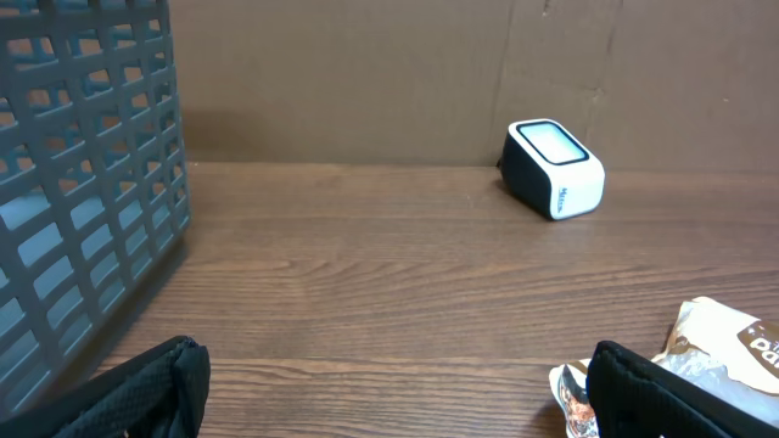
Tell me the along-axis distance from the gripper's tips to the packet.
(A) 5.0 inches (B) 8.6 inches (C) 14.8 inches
A
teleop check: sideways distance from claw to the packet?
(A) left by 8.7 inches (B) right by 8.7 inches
B
